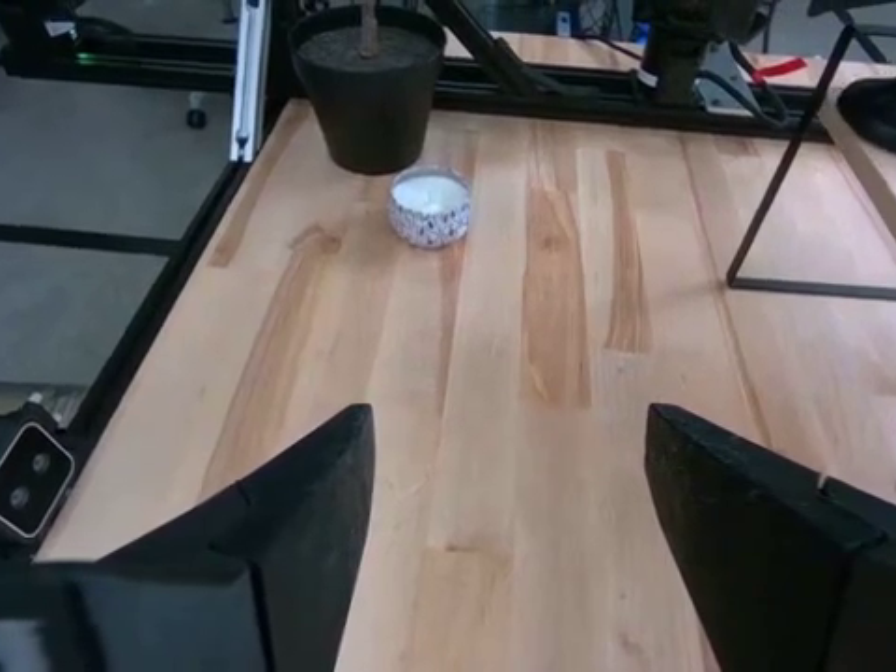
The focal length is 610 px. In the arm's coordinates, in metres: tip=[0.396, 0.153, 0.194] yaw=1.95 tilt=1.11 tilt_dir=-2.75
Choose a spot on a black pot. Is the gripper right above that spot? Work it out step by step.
Black pot: at (370, 103)
Where the gripper would land: below the picture
Gap right in the picture ≈ -0.083 m
Gap up in the picture ≈ 0.369 m
Picture right, in the arm's axes = (cos(yaw), sin(yaw)) = (cos(1.95), sin(1.95)) = (-0.370, 0.929)
Picture up, in the arm's axes = (-sin(yaw), cos(yaw)) = (-0.929, -0.370)
Move = gap right × picture right + gap up × picture up = -0.083 × (-0.370, 0.929) + 0.369 × (-0.929, -0.370) = (-0.312, -0.214) m
New position = tip + move = (0.396, 0.153) + (-0.312, -0.214) = (0.084, -0.061) m
Distance to move = √((-0.312)² + (-0.214)²) = 0.378 m
Lined up (within 0.02 m)? 0.378 ≥ 0.02, so no
